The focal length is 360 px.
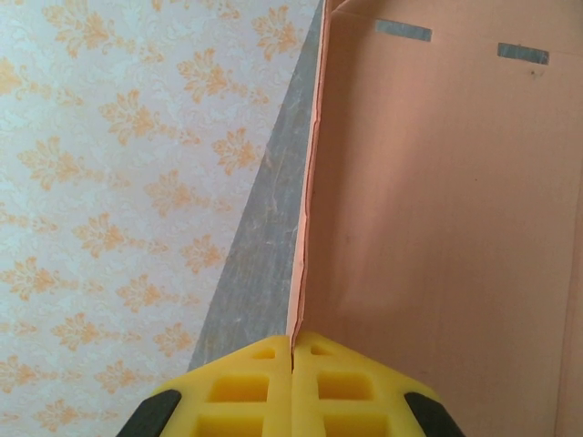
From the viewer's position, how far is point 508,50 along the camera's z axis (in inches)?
4.82

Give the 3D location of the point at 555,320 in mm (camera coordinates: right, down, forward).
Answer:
(92, 35, 122)

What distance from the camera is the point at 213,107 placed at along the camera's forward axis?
41.2cm

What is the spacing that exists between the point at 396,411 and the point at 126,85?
0.404 metres

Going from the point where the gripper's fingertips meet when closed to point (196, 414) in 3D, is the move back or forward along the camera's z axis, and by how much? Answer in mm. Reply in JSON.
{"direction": "back", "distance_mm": 35}

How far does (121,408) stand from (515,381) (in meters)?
0.572

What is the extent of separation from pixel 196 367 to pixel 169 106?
0.355 m

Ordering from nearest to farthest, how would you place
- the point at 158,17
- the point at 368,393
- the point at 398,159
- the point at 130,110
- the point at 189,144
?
1. the point at 368,393
2. the point at 398,159
3. the point at 158,17
4. the point at 130,110
5. the point at 189,144

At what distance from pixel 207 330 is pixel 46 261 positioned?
217mm

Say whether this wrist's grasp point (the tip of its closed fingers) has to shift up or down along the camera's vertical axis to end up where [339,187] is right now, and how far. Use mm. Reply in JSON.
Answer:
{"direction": "up", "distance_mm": 45}

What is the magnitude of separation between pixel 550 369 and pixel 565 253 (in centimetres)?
4.0

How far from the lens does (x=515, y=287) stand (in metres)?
0.120

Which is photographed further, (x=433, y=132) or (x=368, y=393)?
(x=433, y=132)

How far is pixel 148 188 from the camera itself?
1.385ft

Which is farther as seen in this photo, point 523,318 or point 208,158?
point 208,158

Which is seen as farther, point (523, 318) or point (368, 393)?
point (523, 318)

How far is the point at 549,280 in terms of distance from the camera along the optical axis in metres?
0.122

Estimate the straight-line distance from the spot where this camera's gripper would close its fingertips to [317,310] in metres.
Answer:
0.021

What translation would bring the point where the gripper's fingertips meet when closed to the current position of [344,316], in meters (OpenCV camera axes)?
(0.017, -0.004, 0.020)

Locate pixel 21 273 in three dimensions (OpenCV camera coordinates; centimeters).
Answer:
(-30.7, 6.3, 40.9)

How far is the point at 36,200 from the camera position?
38.6cm

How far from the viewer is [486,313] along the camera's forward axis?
0.119 metres

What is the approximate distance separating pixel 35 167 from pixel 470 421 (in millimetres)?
431

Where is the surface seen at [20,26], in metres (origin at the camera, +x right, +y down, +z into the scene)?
(-0.244, -0.176, 0.326)

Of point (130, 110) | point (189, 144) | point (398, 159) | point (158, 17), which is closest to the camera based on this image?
point (398, 159)

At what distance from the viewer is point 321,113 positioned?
0.112 m

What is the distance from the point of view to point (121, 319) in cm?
47.5
